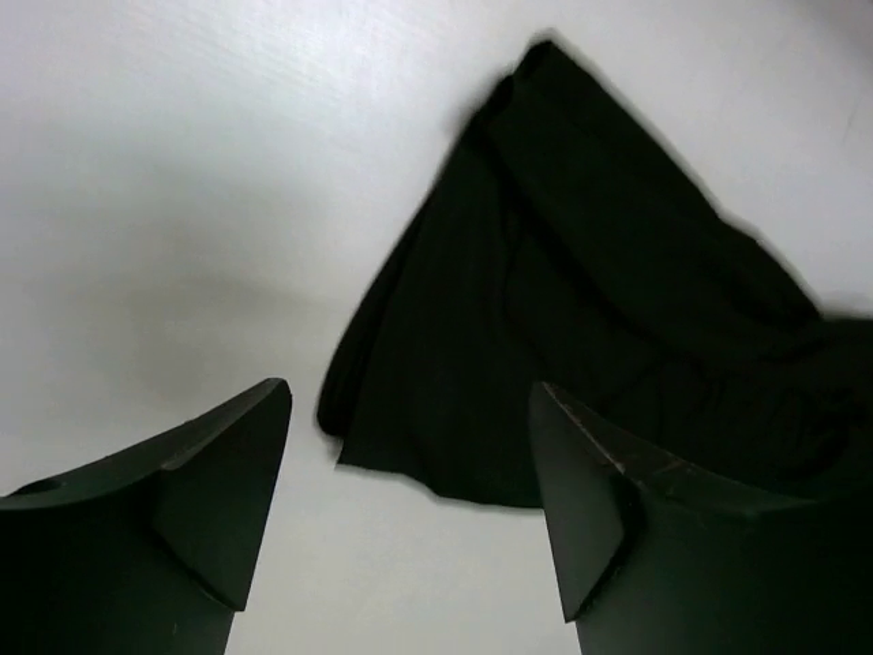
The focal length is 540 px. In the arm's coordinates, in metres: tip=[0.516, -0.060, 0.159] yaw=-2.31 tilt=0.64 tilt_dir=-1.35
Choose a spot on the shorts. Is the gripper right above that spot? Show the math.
Shorts: at (600, 314)
Spot straight below the gripper: (306, 270)
Error right in the picture ≈ 0.187 m
Error up in the picture ≈ -0.046 m
Picture right, in the arm's axes = (cos(yaw), sin(yaw)) = (cos(-2.31), sin(-2.31)) = (-0.674, -0.739)
Picture up, in the arm's axes = (-sin(yaw), cos(yaw)) = (0.739, -0.674)
Move = error right · picture right + error up · picture up = 0.187 · (-0.674, -0.739) + (-0.046) · (0.739, -0.674) = (-0.160, -0.107) m
Goal = tip + move = (0.516, -0.060) + (-0.160, -0.107) = (0.356, -0.167) m
Length of the move = √((-0.160)² + (-0.107)²) = 0.192 m
Lined up (within 0.02 m)? 0.192 ≥ 0.02, so no
